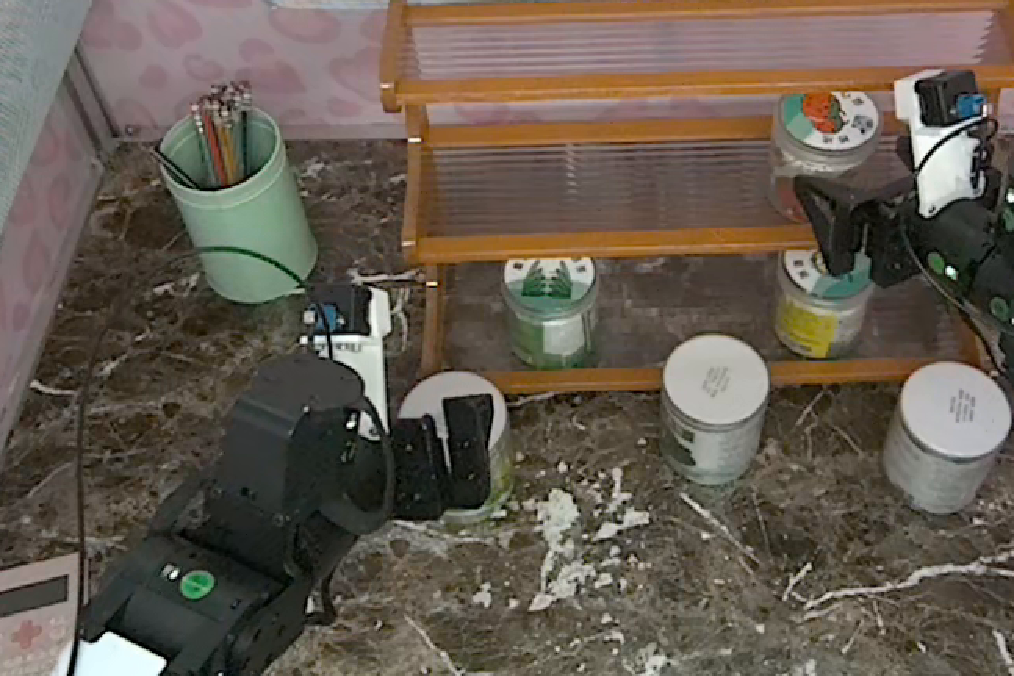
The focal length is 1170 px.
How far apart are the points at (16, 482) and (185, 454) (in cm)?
13.7
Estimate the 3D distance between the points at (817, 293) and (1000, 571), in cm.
26.1
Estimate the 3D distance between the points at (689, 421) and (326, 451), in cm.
38.5
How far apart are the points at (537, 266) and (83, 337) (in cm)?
43.8
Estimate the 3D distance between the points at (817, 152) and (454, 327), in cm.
38.0
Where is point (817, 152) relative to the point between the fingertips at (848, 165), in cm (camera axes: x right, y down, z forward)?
-2.1, -1.0, 1.5
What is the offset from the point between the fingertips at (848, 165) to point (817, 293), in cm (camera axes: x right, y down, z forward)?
-0.6, 10.2, 9.6
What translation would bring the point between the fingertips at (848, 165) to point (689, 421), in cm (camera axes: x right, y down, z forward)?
-11.7, 19.8, 3.4
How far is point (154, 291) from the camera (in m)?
1.110
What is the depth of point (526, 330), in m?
0.993
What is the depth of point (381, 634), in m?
0.894
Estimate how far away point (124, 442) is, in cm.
100.7
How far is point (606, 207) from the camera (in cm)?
119.1
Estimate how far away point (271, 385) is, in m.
0.590
